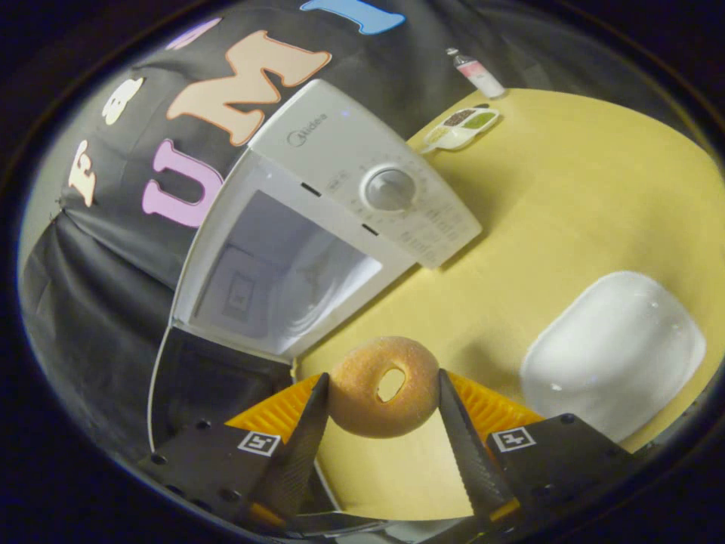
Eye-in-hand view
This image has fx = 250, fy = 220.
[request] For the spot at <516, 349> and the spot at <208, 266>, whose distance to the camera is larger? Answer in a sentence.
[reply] Between the spot at <516, 349> and the spot at <208, 266>, the one lying at greater depth is the spot at <208, 266>.
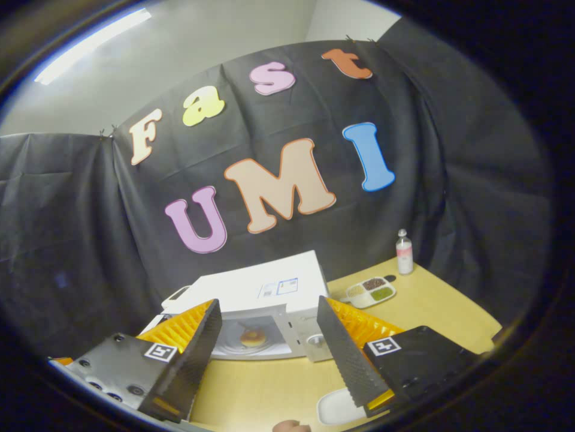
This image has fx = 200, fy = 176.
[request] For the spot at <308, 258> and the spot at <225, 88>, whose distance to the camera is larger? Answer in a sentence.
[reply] Between the spot at <308, 258> and the spot at <225, 88>, the one lying at greater depth is the spot at <225, 88>.
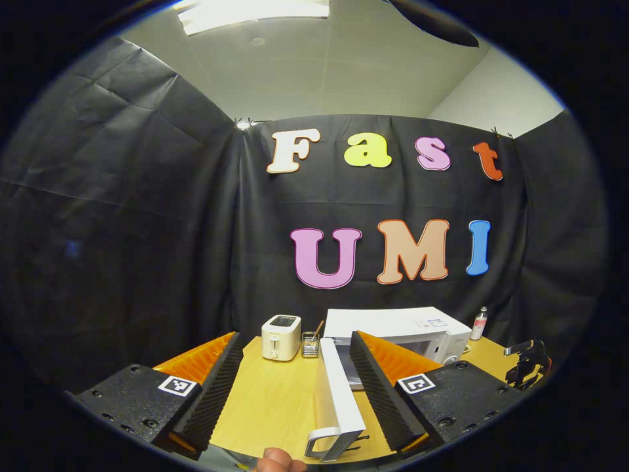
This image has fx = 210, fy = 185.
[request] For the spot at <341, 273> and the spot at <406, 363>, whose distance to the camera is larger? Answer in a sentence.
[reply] Between the spot at <341, 273> and the spot at <406, 363>, the one lying at greater depth is the spot at <341, 273>.
